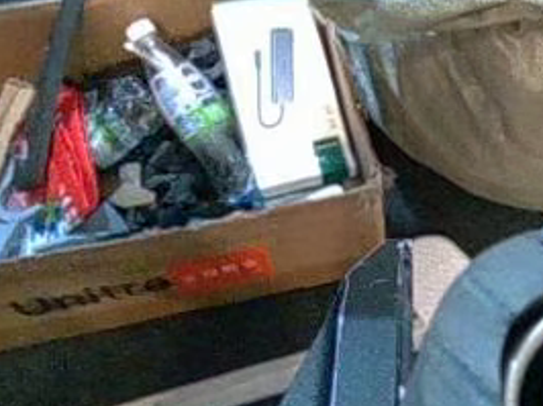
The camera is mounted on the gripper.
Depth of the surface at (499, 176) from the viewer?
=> approximately 819 millimeters
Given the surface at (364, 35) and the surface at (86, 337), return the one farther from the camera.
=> the surface at (86, 337)
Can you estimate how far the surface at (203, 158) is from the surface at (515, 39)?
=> approximately 374 millimeters
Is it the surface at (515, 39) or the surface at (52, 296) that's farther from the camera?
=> the surface at (52, 296)
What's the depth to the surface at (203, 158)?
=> approximately 908 millimeters
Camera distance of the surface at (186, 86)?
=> approximately 896 millimeters
